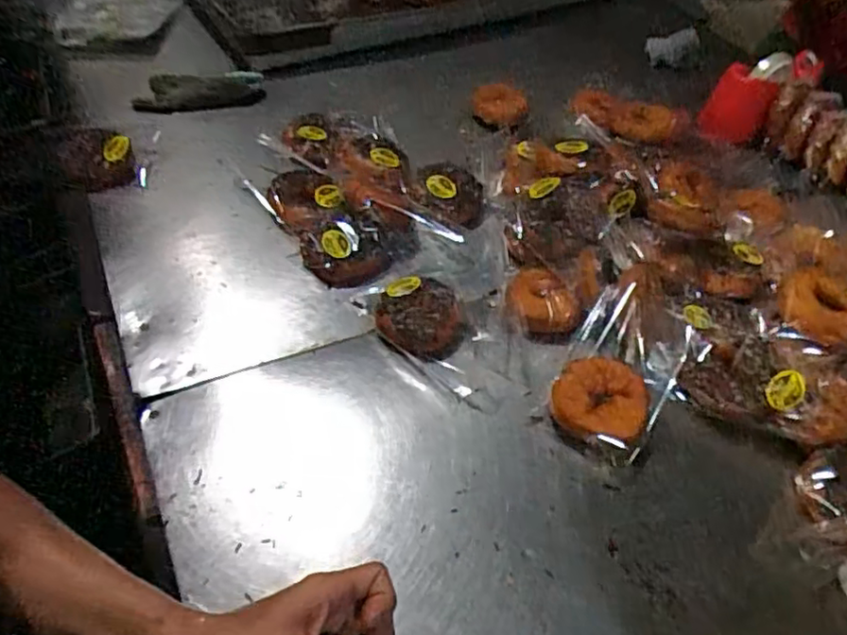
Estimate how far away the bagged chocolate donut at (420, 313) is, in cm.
71.1
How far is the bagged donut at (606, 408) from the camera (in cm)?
64.9
